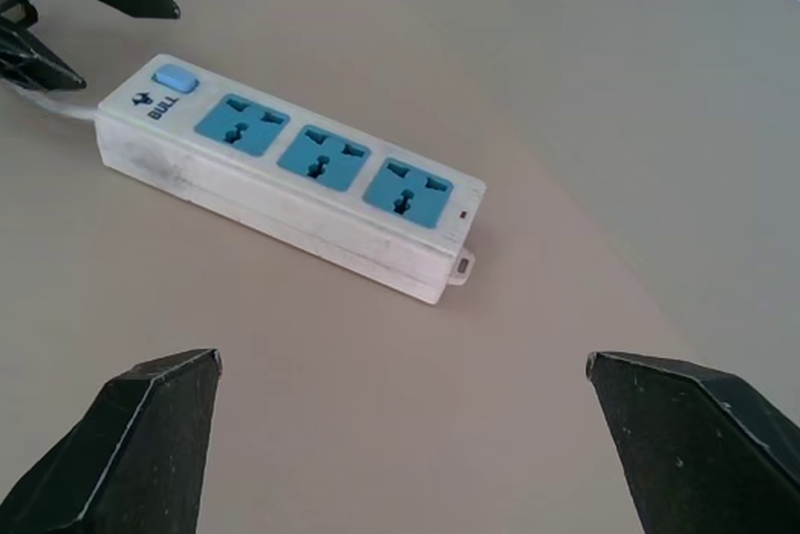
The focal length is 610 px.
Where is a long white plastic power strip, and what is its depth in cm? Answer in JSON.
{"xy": [381, 210], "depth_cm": 27.3}
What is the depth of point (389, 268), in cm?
28.3
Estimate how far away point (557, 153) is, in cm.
38.4
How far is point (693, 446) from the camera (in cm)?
7.5
